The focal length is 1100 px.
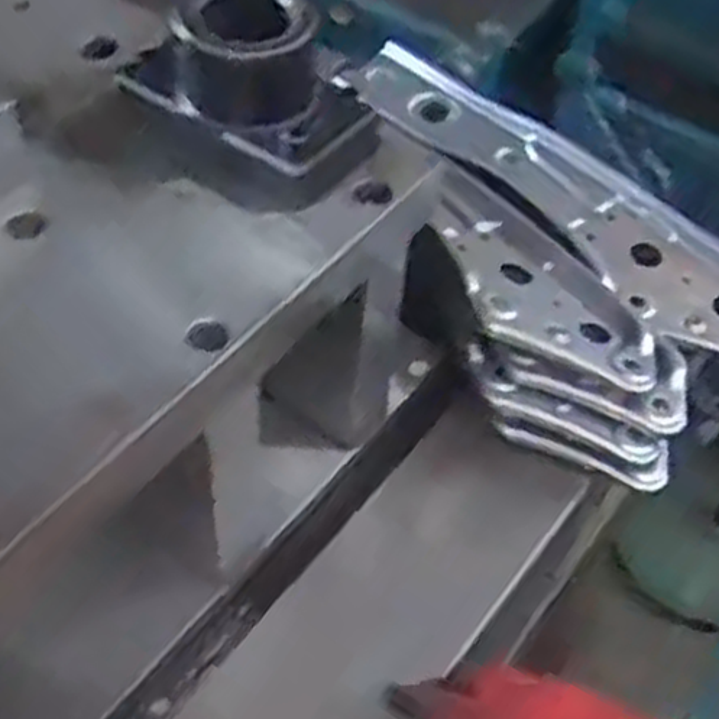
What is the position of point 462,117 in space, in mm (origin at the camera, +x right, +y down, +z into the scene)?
(87, -203, 951)

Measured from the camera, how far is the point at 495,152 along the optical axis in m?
0.941

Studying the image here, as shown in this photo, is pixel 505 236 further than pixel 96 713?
Yes

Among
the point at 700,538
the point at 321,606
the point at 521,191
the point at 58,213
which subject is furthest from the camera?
the point at 700,538

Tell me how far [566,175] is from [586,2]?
1.102m

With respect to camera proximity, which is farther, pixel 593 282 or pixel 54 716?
pixel 593 282

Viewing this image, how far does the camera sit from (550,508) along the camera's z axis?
82.3 centimetres

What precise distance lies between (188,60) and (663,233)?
0.438 meters

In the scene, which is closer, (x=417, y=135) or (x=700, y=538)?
(x=417, y=135)

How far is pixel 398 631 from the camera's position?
775 millimetres

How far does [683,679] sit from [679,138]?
3.282ft

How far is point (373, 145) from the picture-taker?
0.633m

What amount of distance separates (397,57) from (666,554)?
124.8cm

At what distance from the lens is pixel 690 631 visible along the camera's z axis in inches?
78.94

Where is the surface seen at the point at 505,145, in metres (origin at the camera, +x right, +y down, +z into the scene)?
(0.123, -0.178, 0.939)

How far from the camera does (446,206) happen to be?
85.7cm

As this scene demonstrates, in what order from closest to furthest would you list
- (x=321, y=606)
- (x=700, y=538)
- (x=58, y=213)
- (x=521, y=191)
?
1. (x=58, y=213)
2. (x=321, y=606)
3. (x=521, y=191)
4. (x=700, y=538)

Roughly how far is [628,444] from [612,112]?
1356 millimetres

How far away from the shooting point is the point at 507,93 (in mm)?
2118

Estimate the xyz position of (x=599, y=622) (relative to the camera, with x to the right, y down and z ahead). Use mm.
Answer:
(458, 501, 2050)

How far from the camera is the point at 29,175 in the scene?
0.558 metres

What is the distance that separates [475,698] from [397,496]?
0.255 metres

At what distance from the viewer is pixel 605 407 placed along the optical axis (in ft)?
2.459
